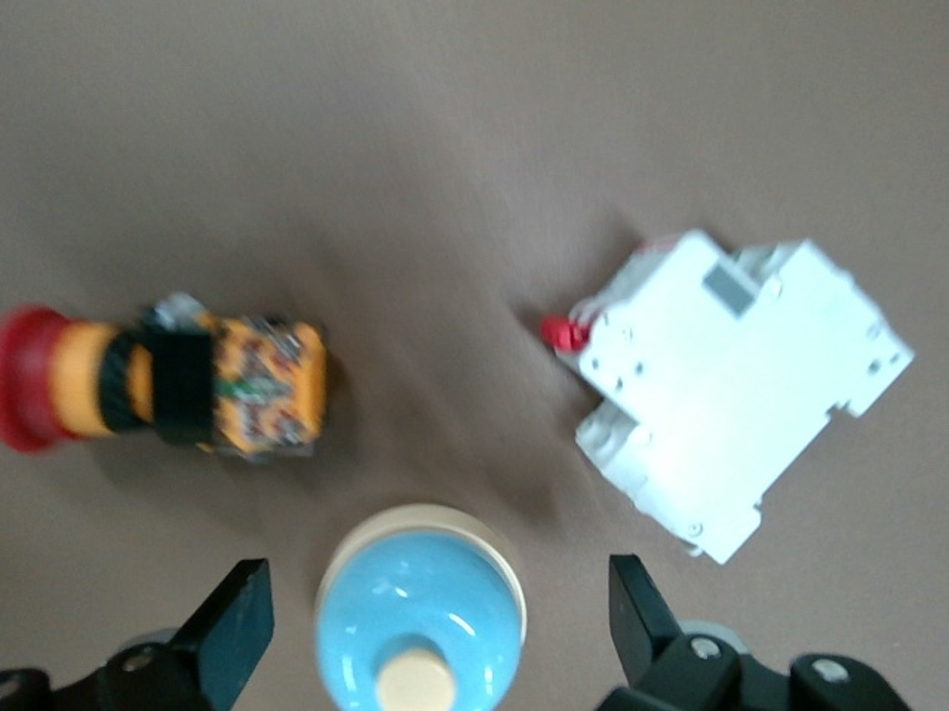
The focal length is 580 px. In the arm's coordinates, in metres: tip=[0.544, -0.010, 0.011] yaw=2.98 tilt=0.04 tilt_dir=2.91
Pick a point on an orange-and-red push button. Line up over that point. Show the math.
Orange-and-red push button: at (165, 381)
Going straight down, the gripper lands at: (440, 566)
Offset right in the picture ≈ -0.066 m
Offset up in the picture ≈ 0.057 m
Picture right, in the arm's axes = (cos(yaw), sin(yaw)) = (cos(2.98), sin(2.98)) = (-0.987, 0.161)
Picture up, in the arm's axes = (-sin(yaw), cos(yaw)) = (-0.161, -0.987)
Move = offset right · picture right + offset up · picture up = -0.066 · (-0.987, 0.161) + 0.057 · (-0.161, -0.987) = (0.056, -0.067) m
New position = tip + move = (0.544, -0.010) + (0.056, -0.067) = (0.600, -0.077) m
Distance to move = √(0.056² + (-0.067)²) = 0.087 m
Already lined up (within 0.02 m)? 0.087 ≥ 0.02, so no
